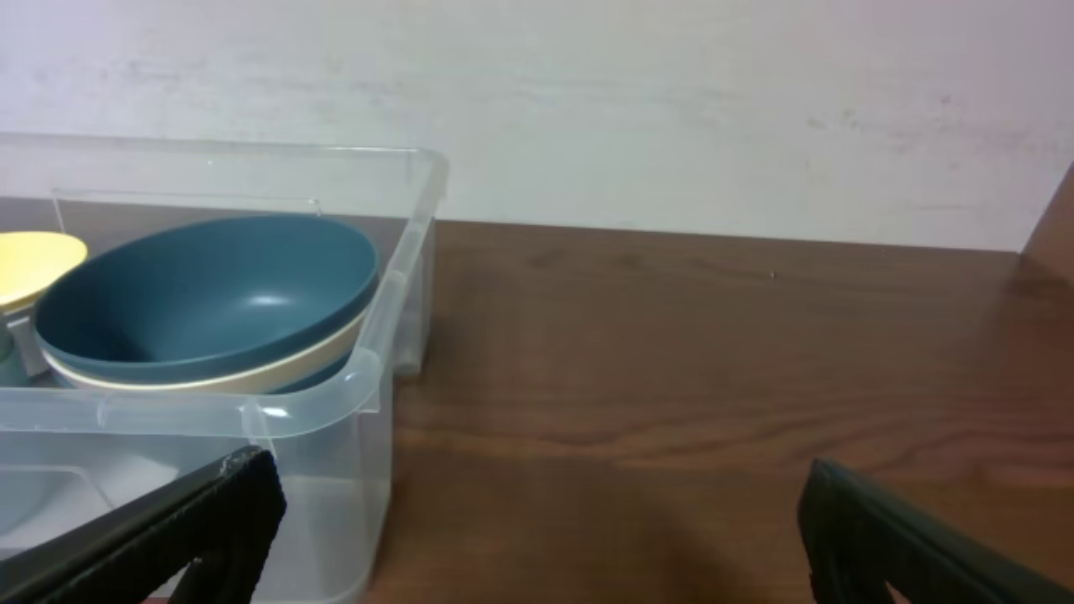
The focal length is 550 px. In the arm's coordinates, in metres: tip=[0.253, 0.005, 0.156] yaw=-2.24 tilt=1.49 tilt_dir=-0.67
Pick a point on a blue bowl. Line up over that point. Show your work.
Blue bowl: pixel (218, 294)
Going straight down, the gripper lands: below the picture
Offset right in the picture ≈ -0.208 m
Offset up in the picture ≈ 0.247 m
Picture right, in the arm's axes = (cos(yaw), sin(yaw)) = (cos(-2.24), sin(-2.24)) = (-0.620, -0.784)
Picture up, in the arm's axes = (-sin(yaw), cos(yaw)) = (0.784, -0.620)
Move = offset right · picture right + offset up · picture up = -0.208 · (-0.620, -0.784) + 0.247 · (0.784, -0.620) = (0.323, 0.010) m
New position = tip + move = (0.253, 0.005) + (0.323, 0.010) = (0.576, 0.015) m
Length of the move = √(0.323² + 0.010²) = 0.323 m
Lined up before the move (within 0.02 m)? 0.323 ≥ 0.02, so no
